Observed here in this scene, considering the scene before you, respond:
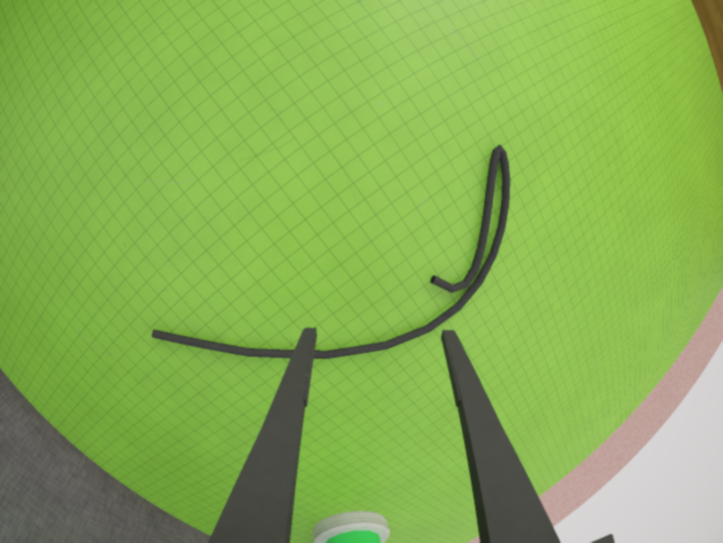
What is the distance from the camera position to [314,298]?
0.212m

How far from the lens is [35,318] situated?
0.171 m

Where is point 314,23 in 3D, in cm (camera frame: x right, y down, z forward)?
(-2.8, -15.0, 15.8)

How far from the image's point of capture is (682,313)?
336mm

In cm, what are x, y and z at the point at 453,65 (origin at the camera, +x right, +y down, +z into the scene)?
(6.1, -13.5, 18.1)

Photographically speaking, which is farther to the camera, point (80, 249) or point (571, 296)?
point (571, 296)

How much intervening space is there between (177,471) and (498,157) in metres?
0.381

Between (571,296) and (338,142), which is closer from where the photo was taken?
(338,142)

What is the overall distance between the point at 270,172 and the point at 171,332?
12.9cm

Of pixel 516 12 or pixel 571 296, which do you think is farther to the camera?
pixel 571 296

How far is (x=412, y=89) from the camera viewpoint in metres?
0.183

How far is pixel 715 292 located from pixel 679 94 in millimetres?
413

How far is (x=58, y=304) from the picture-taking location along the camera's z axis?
174 mm

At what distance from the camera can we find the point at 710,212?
0.293m

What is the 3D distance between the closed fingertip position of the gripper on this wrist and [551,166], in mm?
192

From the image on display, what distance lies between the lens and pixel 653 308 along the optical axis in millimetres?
305

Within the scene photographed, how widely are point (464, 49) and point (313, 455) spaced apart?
13.33 inches

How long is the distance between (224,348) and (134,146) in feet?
0.476

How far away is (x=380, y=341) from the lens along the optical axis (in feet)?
0.759

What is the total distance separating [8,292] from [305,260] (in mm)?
264

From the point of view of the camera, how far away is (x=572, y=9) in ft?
0.581

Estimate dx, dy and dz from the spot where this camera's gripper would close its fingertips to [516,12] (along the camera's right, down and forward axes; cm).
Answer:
(10.9, -22.2, 3.2)

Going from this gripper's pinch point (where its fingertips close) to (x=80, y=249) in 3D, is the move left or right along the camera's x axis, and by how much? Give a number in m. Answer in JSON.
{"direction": "left", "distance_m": 0.202}

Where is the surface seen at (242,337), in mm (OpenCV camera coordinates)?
(-81, 45, 210)
